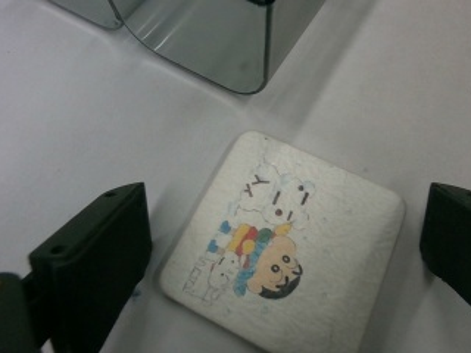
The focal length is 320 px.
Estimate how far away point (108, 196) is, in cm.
7.9
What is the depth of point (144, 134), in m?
0.115
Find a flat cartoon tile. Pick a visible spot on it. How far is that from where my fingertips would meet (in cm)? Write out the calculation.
Where the fingertips would meet: pixel (286, 197), depth ≈ 11.4 cm
Flat cartoon tile: pixel (281, 246), depth ≈ 9.6 cm
Forward = object depth − fingertip depth = 9.6 − 11.4 = -1.8 cm
Right of the fingertips ≈ -0.3 cm
Down from the fingertips ≈ 1.3 cm
Straight-line distance = √(forward² + right² + down²) = √((-1.8)² + (-0.3)² + 1.3²) = 2.2 cm
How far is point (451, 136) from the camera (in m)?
0.115
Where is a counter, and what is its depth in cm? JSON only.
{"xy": [43, 125], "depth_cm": 11.6}
